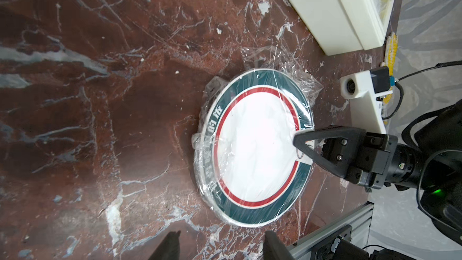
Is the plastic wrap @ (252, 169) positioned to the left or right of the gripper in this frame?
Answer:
Right.
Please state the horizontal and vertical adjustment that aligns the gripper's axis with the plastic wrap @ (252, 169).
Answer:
Right 4.0 cm, then down 4.1 cm.
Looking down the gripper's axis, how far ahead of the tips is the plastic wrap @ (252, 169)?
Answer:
11.9 cm.
